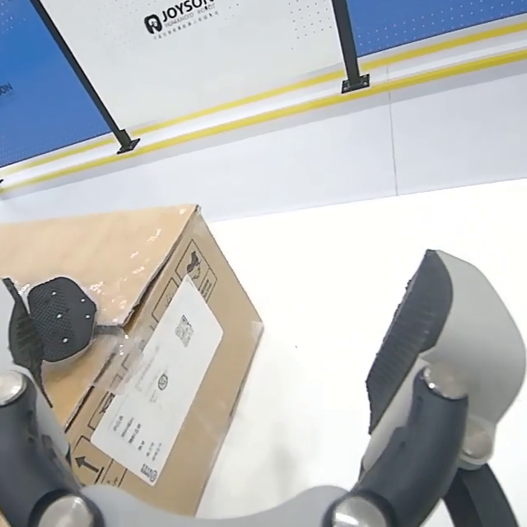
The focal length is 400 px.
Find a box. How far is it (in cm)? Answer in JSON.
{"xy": [132, 260], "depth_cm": 29.8}
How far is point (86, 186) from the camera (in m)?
2.460
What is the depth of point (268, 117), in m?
2.096
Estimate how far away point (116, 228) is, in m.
0.340
